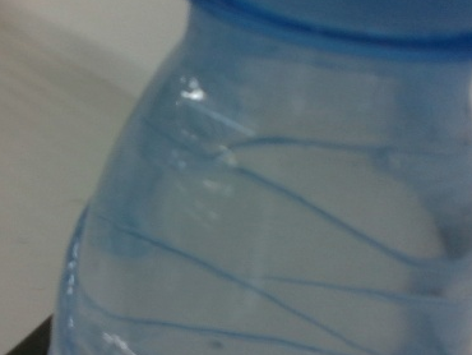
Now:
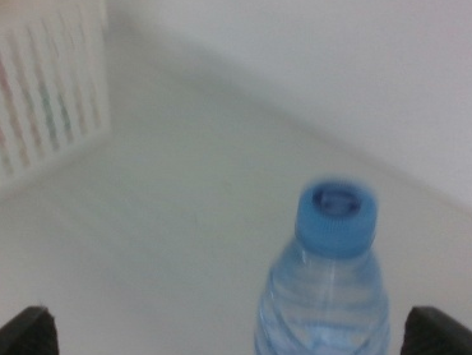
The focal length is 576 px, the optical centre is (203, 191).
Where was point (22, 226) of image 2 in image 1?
out of view
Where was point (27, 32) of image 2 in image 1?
out of view
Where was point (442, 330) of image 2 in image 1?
on the gripper
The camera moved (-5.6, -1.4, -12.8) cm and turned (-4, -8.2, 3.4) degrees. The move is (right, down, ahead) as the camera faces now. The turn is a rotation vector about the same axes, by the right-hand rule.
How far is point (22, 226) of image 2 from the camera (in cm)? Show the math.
Match in image 1: out of view, so can't triangulate
Depth by eye ≈ 47.5 cm
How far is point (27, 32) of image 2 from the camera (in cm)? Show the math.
Match in image 1: out of view, so can't triangulate
Depth by eye ≈ 42.2 cm
